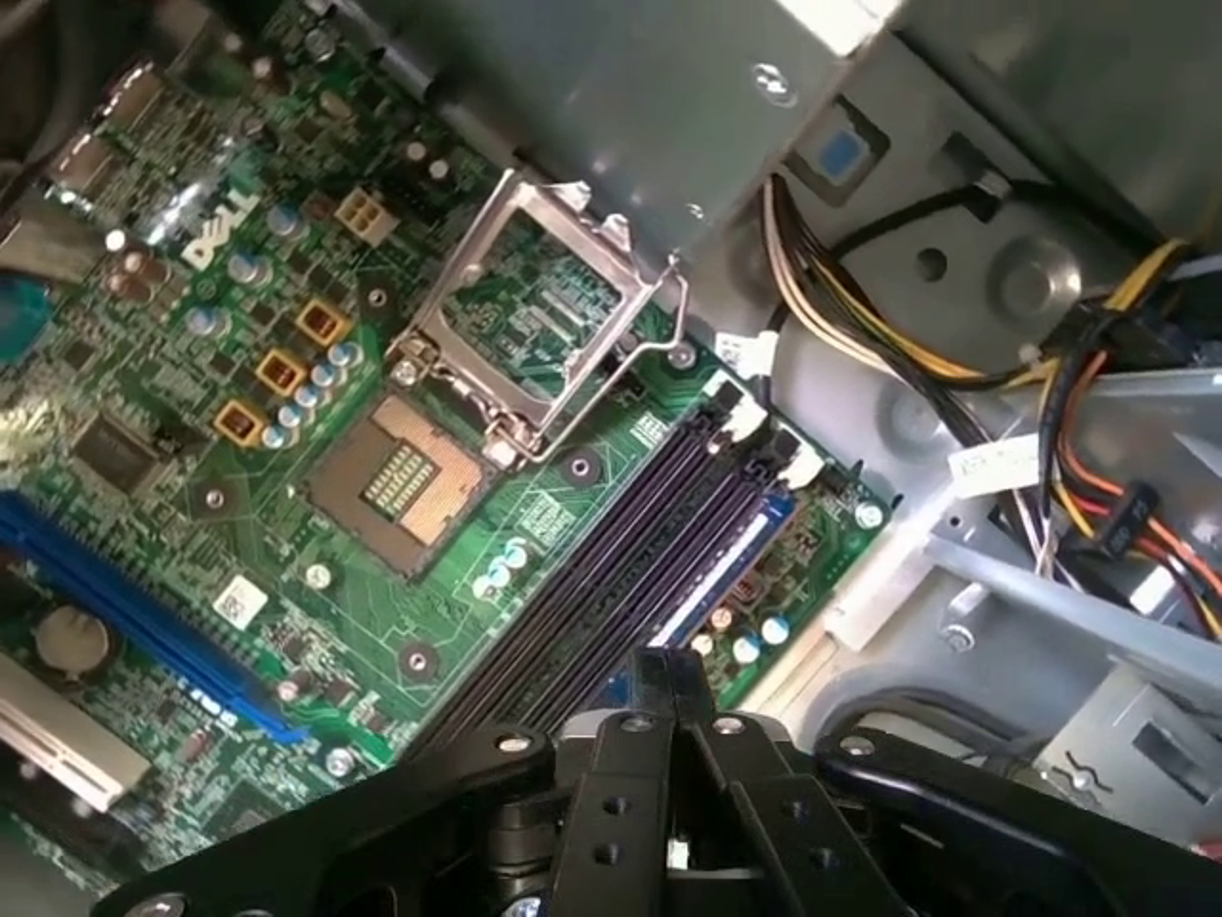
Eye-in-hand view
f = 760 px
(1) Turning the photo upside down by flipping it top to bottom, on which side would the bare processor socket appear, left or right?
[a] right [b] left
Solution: [b] left
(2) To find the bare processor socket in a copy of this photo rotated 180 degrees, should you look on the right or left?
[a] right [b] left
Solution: [a] right
